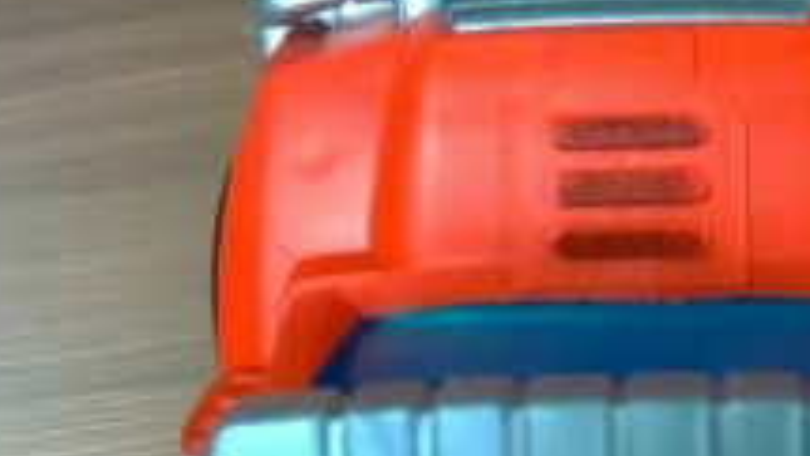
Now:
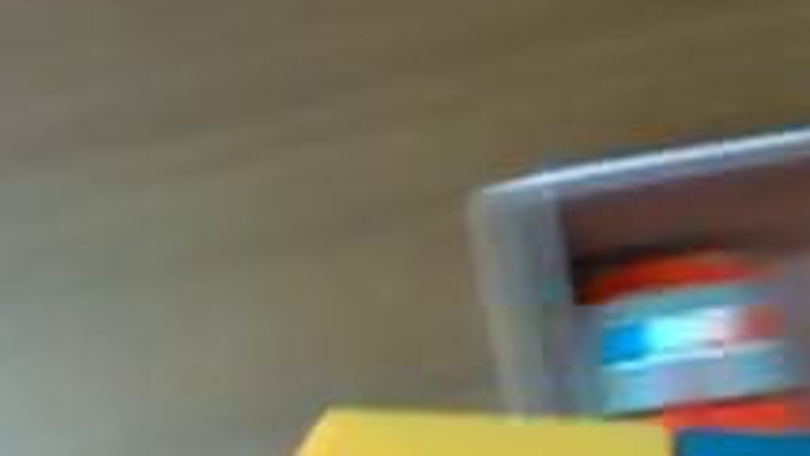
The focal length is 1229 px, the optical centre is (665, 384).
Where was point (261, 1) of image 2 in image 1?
out of view
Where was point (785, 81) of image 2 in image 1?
hidden
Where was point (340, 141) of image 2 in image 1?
[208, 61]
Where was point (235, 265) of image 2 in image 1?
[77, 194]
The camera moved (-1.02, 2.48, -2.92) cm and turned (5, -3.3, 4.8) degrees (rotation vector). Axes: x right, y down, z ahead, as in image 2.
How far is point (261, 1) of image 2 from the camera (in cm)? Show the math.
Same point in image 1: out of view, so can't triangulate
Depth ≈ 36.4 cm
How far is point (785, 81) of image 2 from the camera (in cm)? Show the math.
Same point in image 1: hidden, so can't triangulate
Depth ≈ 36.9 cm
